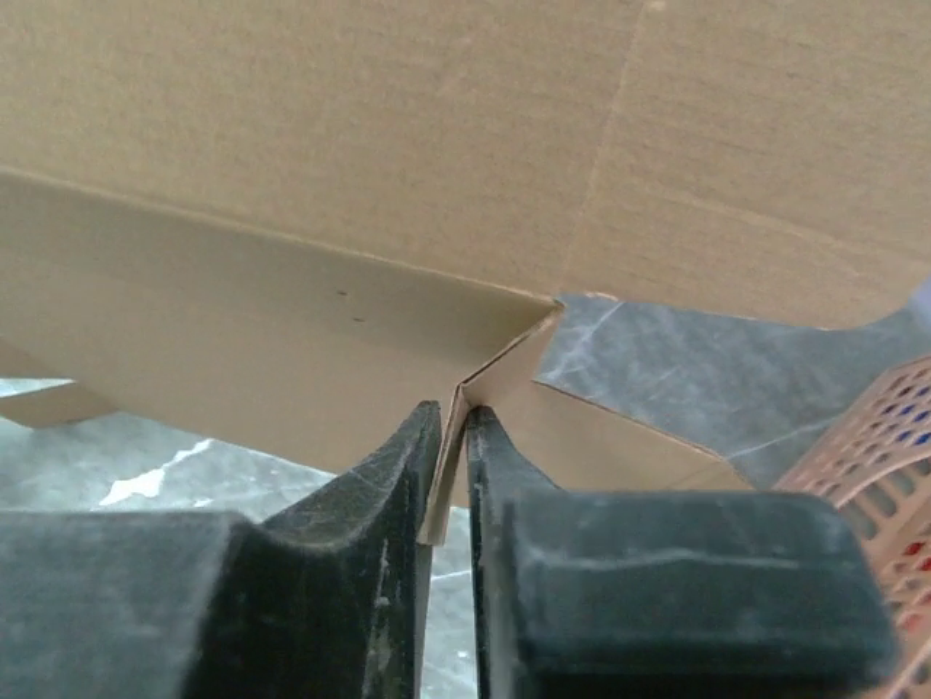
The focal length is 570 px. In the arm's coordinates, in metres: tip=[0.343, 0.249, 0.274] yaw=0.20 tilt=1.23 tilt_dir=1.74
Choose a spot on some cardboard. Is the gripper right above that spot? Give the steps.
Cardboard: pixel (293, 222)
Going straight down, the gripper lands at: (464, 410)
Error right in the image ≈ -0.039 m
Error up in the image ≈ 0.030 m
Image right, in the arm's axes = (cos(yaw), sin(yaw)) = (cos(0.20), sin(0.20)) = (0.980, 0.199)
Image up, in the arm's axes = (-sin(yaw), cos(yaw)) = (-0.199, 0.980)
Move = error right · image right + error up · image up = -0.039 · (0.980, 0.199) + 0.030 · (-0.199, 0.980) = (-0.044, 0.022) m
Target = tip + move = (0.343, 0.249) + (-0.044, 0.022) = (0.299, 0.271) m
Length of the move = √((-0.044)² + 0.022²) = 0.049 m
Lined up (within 0.02 m)? 0.049 ≥ 0.02, so no
